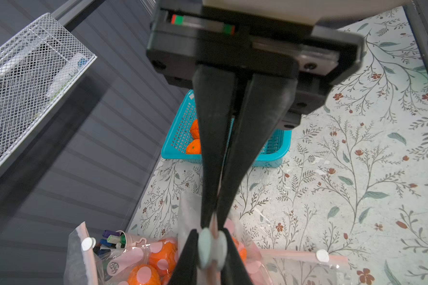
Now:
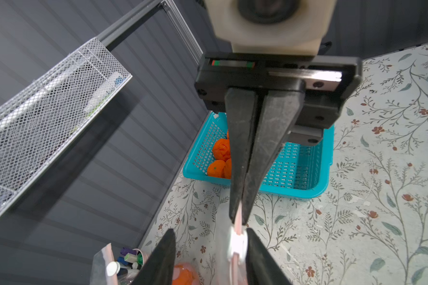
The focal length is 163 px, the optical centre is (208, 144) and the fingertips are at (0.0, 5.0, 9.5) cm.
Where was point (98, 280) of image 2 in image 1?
[75, 257]
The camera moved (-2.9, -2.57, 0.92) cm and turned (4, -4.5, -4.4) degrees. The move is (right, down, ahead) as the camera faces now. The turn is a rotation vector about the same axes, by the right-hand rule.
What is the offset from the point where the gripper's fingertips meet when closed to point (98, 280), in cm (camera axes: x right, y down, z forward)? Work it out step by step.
In image 1: (75, 257)
Lens distortion: small
Corrected for the turn = (75, 257) rotated by (-4, 4.5, 4.4) degrees = (81, 257)
Parallax in y = 257 - 280 = -23 px
Pixels from centre = 257 - 144 = 113 px
Depth = (focal length * move down - pixels from centre * move ahead) / parallax = (163 * (-2.57) - 113 * 0.92) / (-23) = (-418.91 - 103.96) / (-23) = -522.87 / (-23) = 22.7 cm
Right of the camera ≈ -15.3 cm
Down from the camera ≈ 17.8 cm
Offset = (right, down, depth) - fingertips = (-15.3, 17.8, 22.7) - (0.0, 5.0, 9.5) = (-15.3, 12.8, 13.2) cm
Would closing now pinch that exact spot? no
